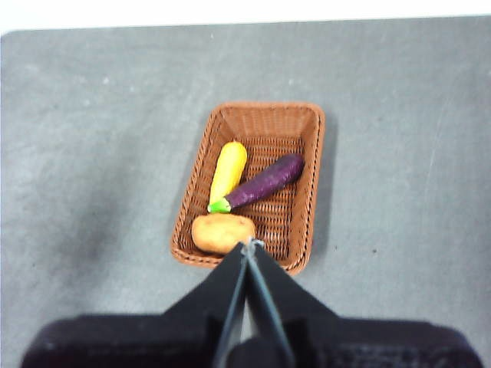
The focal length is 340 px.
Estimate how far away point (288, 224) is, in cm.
52.7
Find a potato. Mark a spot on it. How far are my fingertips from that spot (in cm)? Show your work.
Where the fingertips would meet: at (251, 249), depth: about 13.4 cm
Potato: at (217, 233), depth: about 47.4 cm
Forward = object depth - fingertip depth = 47.4 - 13.4 = 34.0 cm
Right of the fingertips: about -4.7 cm
Down from the fingertips: about 4.3 cm
Straight-line distance = sqrt(forward^2 + right^2 + down^2) = sqrt(34.0^2 + (-4.7)^2 + 4.3^2) = 34.6 cm
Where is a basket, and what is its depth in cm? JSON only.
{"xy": [273, 129], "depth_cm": 60.7}
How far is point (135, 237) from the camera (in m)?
0.569
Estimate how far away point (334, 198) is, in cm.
54.6
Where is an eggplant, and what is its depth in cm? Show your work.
Position in the image: (285, 170)
Opposite edges: (251, 178), (264, 197)
Apparent span = sqrt((264 - 251)^2 + (197 - 178)^2) = 23 px
Physical span: about 3.3 cm
Distance = focal length * physical span / apparent span = 340 * 3.3 / 23 = 48.8 cm
